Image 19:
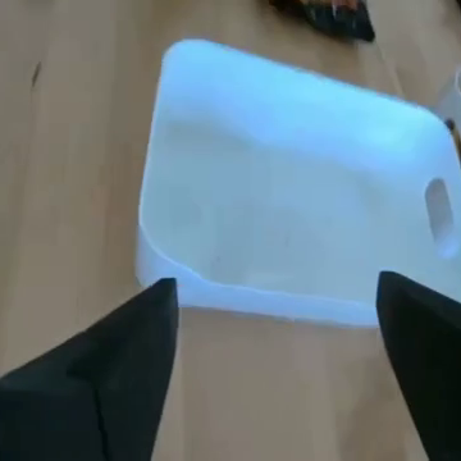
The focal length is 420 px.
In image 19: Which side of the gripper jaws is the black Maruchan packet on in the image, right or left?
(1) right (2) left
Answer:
1
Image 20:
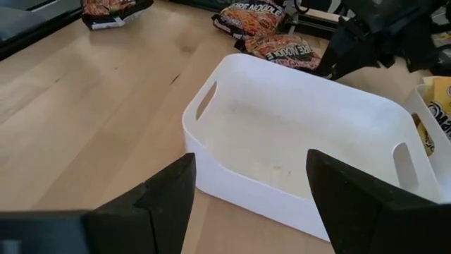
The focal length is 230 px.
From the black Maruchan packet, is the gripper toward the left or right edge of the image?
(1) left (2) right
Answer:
2
